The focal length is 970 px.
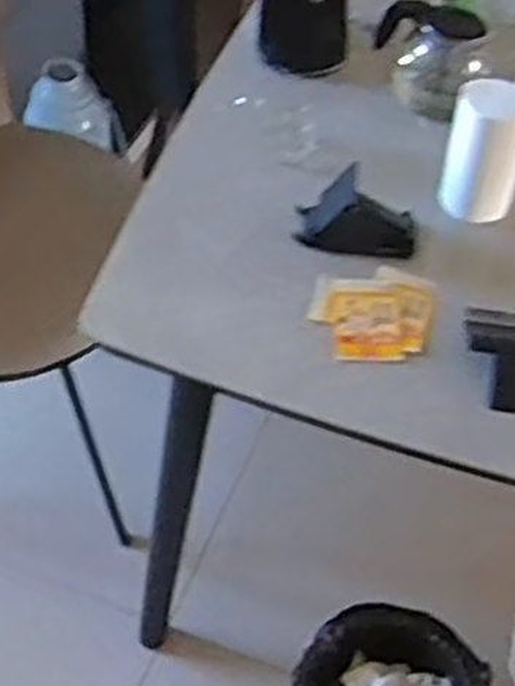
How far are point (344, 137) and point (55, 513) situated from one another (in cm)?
78.9

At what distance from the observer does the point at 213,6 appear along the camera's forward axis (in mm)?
1861

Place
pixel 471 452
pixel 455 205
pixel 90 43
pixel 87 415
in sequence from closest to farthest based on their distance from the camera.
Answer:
pixel 471 452 → pixel 455 205 → pixel 87 415 → pixel 90 43

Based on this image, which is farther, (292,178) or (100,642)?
(100,642)

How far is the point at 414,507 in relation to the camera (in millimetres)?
1501

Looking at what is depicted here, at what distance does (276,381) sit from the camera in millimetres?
934

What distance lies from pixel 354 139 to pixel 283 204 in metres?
0.145

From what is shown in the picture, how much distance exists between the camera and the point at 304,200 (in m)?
1.091

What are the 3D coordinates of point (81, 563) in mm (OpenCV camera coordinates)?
(-265, 332, 1560)

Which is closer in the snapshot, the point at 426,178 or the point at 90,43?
the point at 426,178

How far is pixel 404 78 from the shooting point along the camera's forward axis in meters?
1.232

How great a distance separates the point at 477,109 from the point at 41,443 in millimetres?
899

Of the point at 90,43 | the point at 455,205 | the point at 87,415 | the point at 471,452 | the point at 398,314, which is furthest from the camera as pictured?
the point at 90,43

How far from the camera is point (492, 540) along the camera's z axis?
1468 mm

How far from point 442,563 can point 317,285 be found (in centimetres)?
66.8

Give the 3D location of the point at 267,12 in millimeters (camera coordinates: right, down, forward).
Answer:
(13, -457, 1300)

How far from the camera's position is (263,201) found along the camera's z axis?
3.568ft

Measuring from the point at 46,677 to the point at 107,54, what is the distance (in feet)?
3.433

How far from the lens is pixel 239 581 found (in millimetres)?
1593

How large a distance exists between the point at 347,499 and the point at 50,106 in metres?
0.879

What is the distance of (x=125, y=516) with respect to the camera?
157.5 centimetres

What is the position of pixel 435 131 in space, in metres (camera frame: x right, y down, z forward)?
(0.228, -0.273, 1.214)

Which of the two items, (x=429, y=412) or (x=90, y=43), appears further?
(x=90, y=43)
